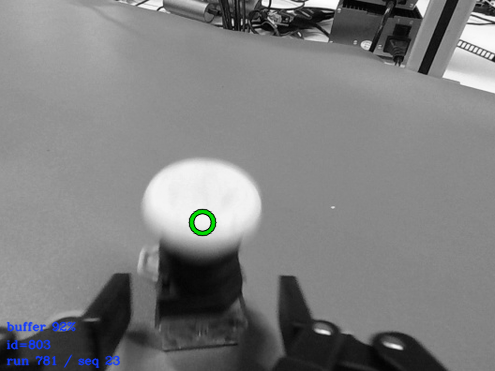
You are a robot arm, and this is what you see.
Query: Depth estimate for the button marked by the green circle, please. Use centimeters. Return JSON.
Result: {"result_cm": 10.8}
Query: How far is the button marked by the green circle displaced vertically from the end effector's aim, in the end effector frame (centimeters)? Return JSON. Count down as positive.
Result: {"down_cm": -5.1}
